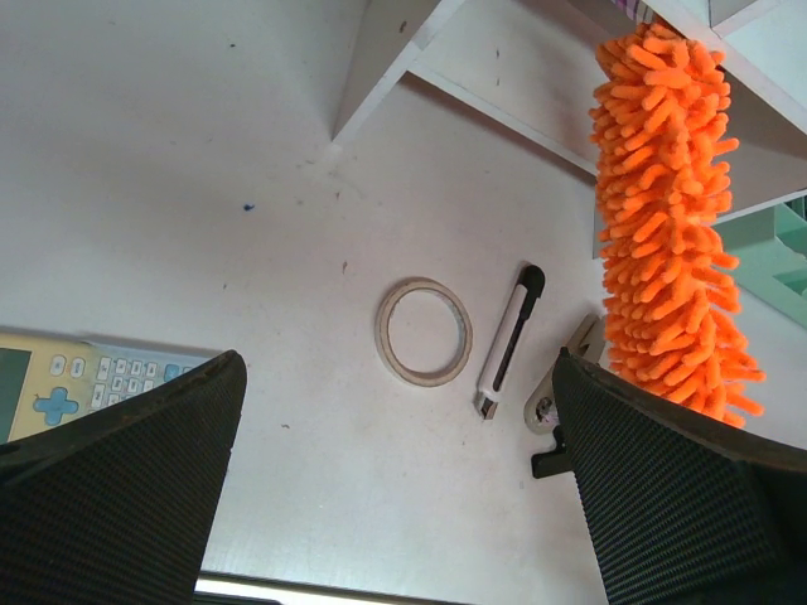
- L/R of the calculator w.r.t. gripper: left
- the white cutter depth (from camera): 46.5 cm
- the white cutter side relative to gripper (left/right): right
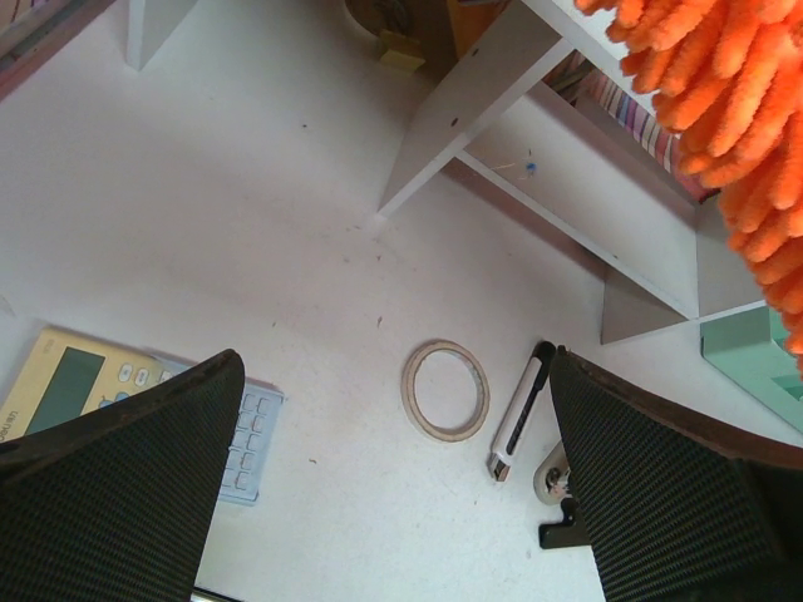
- L/R of the white utility knife at (522, 408) w.r.t. gripper: right
- the white utility knife at (522, 408) depth (from camera): 48.8 cm
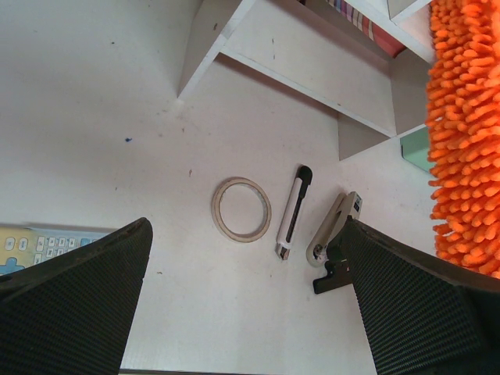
- L/R of the duster at (465, 133) w.r.t. gripper: right
- the bookshelf at (312, 58) depth (from camera): 41.9 cm
